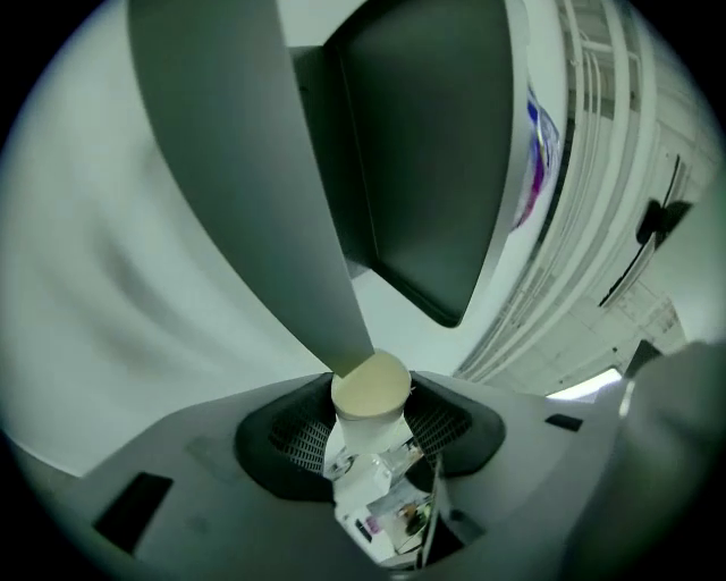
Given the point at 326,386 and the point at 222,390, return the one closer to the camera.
The point at 326,386
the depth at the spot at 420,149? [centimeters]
5.6 cm
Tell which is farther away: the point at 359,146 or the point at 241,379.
The point at 241,379
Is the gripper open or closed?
Closed on an object
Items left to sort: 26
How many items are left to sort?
26 items
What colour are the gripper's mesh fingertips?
Black
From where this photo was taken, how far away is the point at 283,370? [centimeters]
16.7 cm
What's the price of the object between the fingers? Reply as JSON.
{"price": null, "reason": "can't tell from the photo"}
